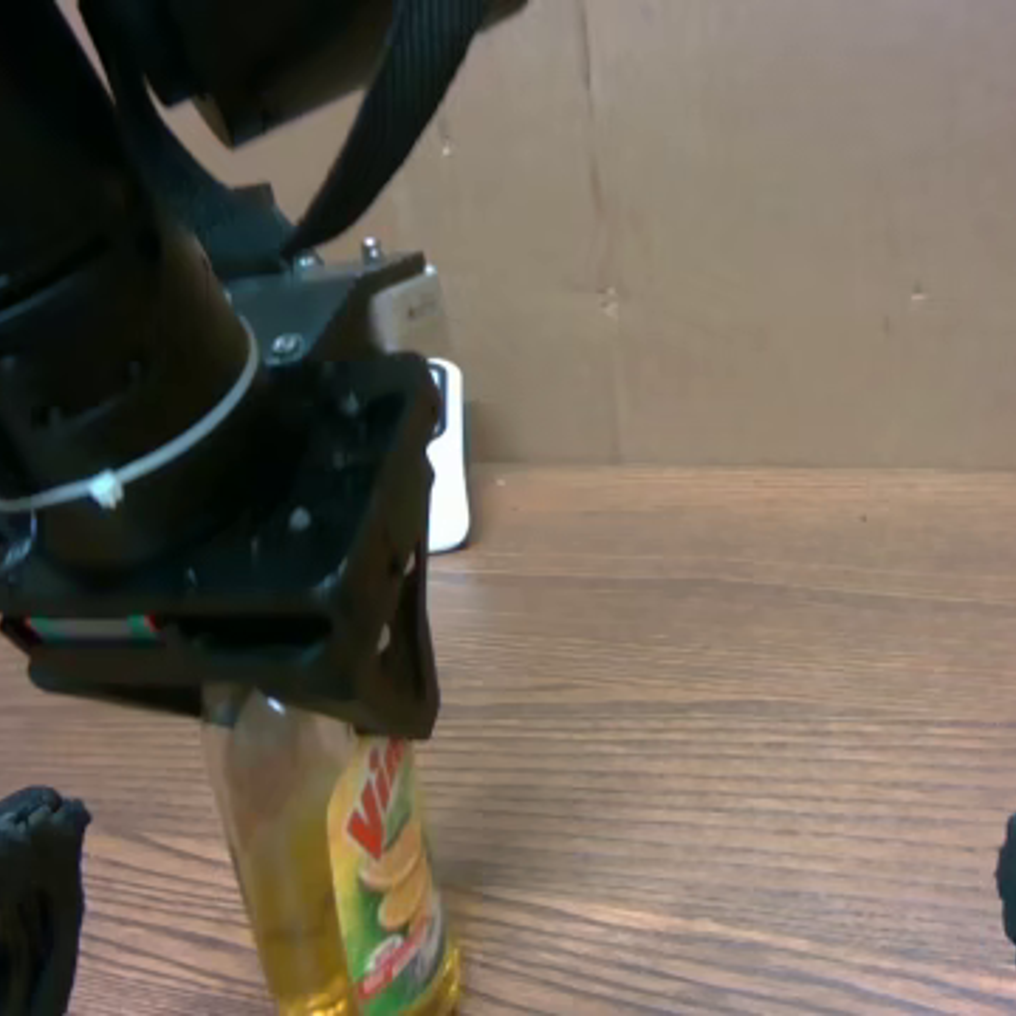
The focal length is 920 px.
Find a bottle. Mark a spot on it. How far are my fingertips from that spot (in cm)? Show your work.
Where the fingertips would meet: pixel (562, 840), depth ≈ 9.5 cm
Bottle: pixel (311, 780), depth ≈ 21.6 cm
Ahead = object depth − fingertip depth = 21.6 − 9.5 = 12.1 cm
Right of the fingertips ≈ -6.0 cm
Down from the fingertips ≈ 3.0 cm
Distance = √(ahead² + right² + down²) = √(12.1² + (-6.0)² + 3.0²) = 13.8 cm
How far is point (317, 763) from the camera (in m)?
0.216
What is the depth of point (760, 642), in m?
0.441
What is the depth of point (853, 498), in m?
0.569
